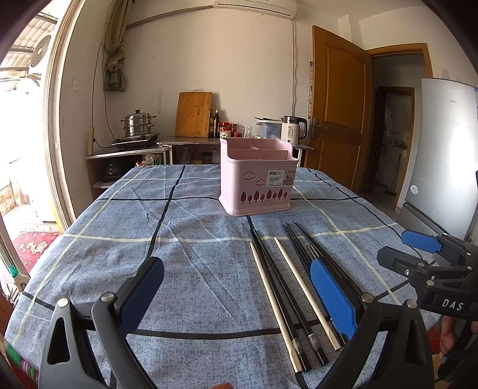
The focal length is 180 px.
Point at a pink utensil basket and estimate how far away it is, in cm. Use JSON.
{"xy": [257, 169], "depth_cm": 32.6}
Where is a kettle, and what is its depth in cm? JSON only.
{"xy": [291, 127], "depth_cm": 125.2}
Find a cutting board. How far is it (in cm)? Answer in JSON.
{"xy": [193, 114], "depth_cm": 145.4}
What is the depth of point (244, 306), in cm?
17.3
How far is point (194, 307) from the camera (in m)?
0.17
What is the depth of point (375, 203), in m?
2.31
